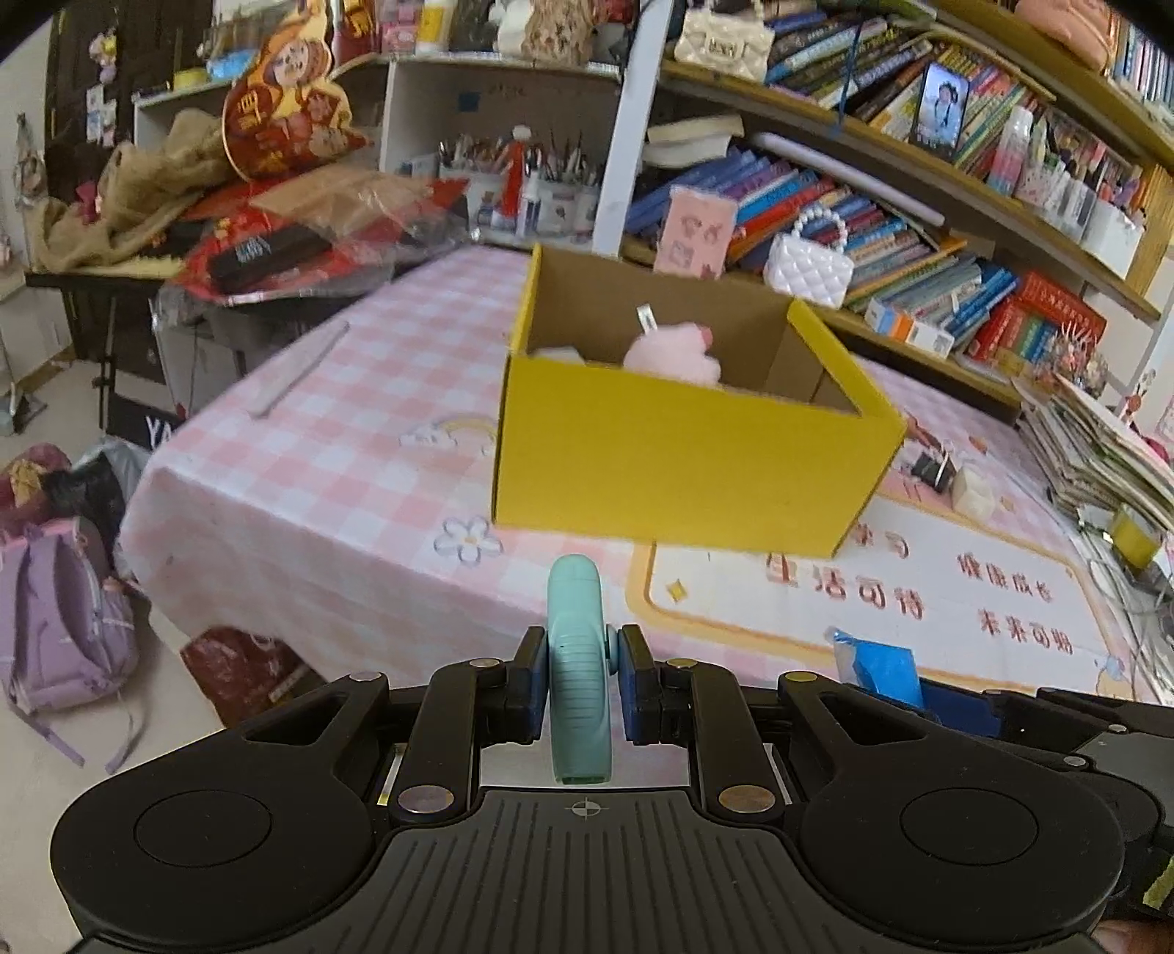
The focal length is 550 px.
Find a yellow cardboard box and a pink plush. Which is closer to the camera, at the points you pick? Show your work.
Yellow cardboard box: pixel (776, 459), depth: about 31.1 cm
Pink plush: pixel (674, 349), depth: about 42.1 cm
Compare the depths: 31.1 < 42.1
Closer: yellow cardboard box
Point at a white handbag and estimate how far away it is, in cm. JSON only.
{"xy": [805, 269], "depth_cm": 70.7}
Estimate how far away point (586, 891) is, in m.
0.046
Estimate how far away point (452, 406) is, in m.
0.435
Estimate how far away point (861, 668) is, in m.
0.189
